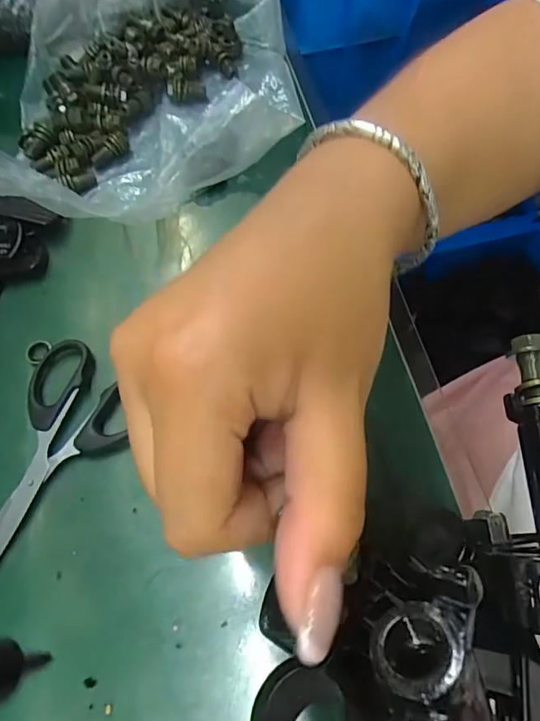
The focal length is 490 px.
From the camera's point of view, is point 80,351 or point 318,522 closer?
point 318,522

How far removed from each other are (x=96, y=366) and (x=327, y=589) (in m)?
0.21

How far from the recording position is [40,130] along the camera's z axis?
0.35 metres

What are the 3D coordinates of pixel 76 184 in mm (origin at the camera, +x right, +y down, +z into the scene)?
(-129, -118, 334)

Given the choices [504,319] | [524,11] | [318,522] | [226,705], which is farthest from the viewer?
[504,319]

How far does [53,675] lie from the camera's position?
0.723 ft

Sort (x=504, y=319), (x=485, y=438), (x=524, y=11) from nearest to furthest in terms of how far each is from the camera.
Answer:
(x=524, y=11), (x=485, y=438), (x=504, y=319)

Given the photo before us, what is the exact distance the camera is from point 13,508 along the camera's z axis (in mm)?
251

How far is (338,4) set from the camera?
1.571 ft

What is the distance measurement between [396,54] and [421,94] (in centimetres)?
38.1

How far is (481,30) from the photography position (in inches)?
9.45

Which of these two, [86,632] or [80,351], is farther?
[80,351]

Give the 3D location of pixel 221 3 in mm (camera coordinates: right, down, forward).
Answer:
(-39, -290, 399)

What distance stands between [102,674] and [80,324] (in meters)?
0.18

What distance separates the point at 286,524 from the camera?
0.387 feet

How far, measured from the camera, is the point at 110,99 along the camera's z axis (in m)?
0.36

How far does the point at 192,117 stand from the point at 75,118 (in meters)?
0.08

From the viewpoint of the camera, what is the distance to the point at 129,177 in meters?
0.34

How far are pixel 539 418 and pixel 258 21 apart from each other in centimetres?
39.5

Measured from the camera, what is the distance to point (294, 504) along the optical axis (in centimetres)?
11.9

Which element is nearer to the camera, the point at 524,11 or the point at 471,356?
the point at 524,11

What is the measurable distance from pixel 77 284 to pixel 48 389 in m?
0.07

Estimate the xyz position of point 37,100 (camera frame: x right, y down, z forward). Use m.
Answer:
(-0.176, -0.198, 0.378)
